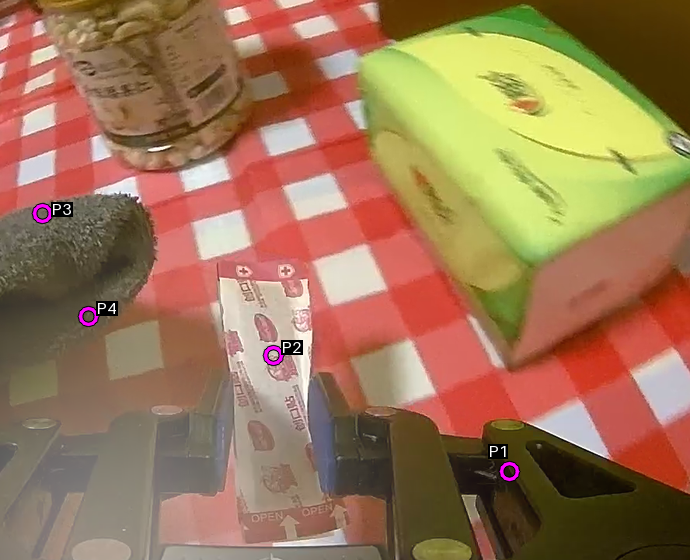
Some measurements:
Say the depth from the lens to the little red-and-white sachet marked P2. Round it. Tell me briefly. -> Roughly 17 cm.
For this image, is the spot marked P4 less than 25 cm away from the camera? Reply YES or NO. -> YES
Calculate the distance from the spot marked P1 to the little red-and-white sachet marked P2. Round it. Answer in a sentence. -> My estimate is 9 cm.
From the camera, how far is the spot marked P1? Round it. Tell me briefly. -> 8 cm, roughly.
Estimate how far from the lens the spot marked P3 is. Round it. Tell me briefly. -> 15 cm or so.
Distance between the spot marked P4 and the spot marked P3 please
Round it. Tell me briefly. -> Close to 4 cm.
